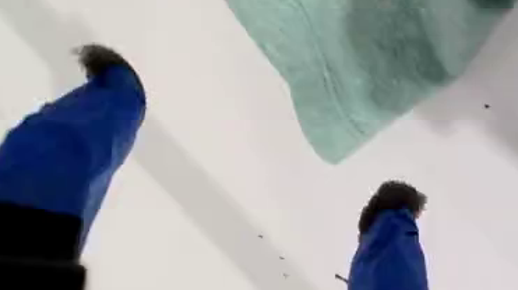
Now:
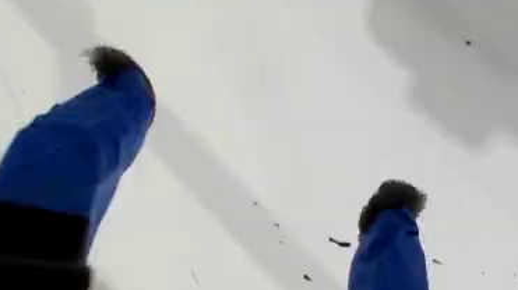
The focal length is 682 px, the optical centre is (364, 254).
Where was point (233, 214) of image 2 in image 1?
[237, 247]
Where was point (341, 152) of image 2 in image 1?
[352, 198]
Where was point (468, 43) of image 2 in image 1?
[486, 110]
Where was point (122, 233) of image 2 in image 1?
[118, 257]
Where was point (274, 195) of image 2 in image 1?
[280, 232]
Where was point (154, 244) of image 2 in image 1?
[151, 270]
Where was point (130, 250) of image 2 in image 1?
[126, 274]
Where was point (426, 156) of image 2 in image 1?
[438, 208]
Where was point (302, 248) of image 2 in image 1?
[306, 284]
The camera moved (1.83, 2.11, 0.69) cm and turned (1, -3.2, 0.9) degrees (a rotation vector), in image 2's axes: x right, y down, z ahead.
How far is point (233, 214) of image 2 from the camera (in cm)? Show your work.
Match in image 1: (237, 247)
Lens distortion: small
Without the rotation = (237, 247) rotated by (-1, 3.2, -0.9) degrees = (276, 261)
Parallax in y = 261 - 214 = 47 px
Pixels from centre = 261 - 254 = 7 px
Depth = (focal length * move down - pixels from centre * move ahead) / parallax = (682 * 2.11 - 7 * 0.69) / 47 = (1439.02 - 4.83) / 47 = 1434.19 / 47 = 30.5 cm
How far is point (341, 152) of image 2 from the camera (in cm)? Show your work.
Match in image 1: (352, 198)
Lens distortion: small
Without the rotation = (352, 198) rotated by (-1, 3.2, -0.9) degrees = (389, 210)
Parallax in y = 210 - 152 = 58 px
Pixels from centre = 210 - 254 = -44 px
Depth = (focal length * move down - pixels from centre * move ahead) / parallax = (682 * 2.11 - (-44) * 0.69) / 58 = (1439.02 - (-30.36)) / 58 = 1469.38 / 58 = 25.3 cm
